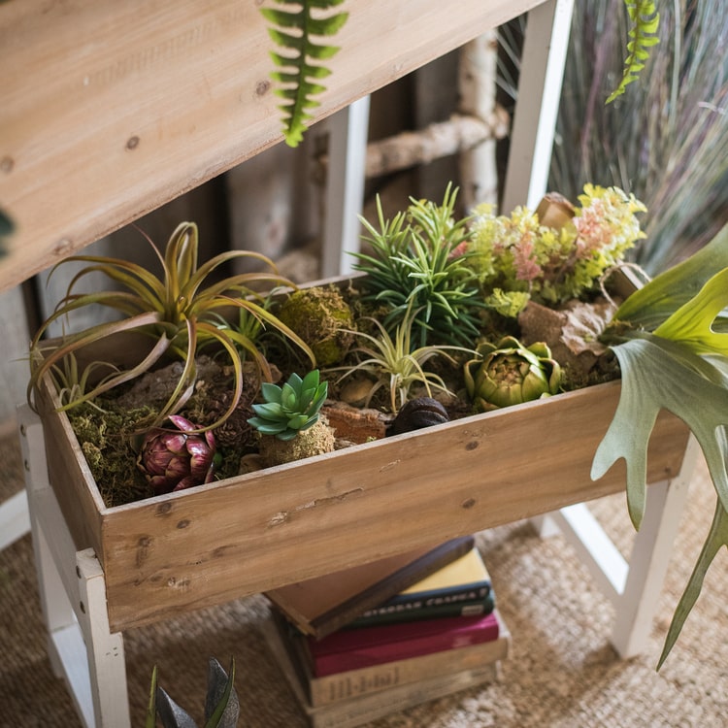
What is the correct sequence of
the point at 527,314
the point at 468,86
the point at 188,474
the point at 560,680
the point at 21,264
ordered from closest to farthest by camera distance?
the point at 21,264 < the point at 188,474 < the point at 527,314 < the point at 560,680 < the point at 468,86

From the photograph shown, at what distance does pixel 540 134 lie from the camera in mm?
1475

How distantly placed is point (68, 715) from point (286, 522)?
62 cm

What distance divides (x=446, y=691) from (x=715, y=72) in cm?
117

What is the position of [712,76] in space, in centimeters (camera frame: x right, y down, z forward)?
(63, -52, 174)

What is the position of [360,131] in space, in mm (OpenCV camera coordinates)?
(-6, -440, 1827)

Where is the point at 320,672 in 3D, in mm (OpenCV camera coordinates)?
(-63, 448, 1401)

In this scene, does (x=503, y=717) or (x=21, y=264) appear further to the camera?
(x=503, y=717)

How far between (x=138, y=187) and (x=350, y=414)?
1.32ft

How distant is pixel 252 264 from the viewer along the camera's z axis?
2.31m

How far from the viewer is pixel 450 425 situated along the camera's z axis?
1.12 metres

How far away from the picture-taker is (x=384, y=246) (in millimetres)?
1290

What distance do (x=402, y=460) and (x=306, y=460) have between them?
122 mm

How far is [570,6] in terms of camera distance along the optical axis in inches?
54.2

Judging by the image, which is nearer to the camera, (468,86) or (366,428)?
(366,428)

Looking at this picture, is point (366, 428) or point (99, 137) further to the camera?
point (366, 428)

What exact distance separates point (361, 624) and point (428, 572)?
126 mm

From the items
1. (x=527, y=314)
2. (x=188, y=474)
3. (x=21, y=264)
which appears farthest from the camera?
(x=527, y=314)

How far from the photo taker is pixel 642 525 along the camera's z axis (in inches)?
57.3

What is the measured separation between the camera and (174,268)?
1.18m

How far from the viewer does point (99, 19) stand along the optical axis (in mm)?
794

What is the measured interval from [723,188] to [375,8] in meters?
1.41

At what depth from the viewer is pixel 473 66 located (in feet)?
6.53
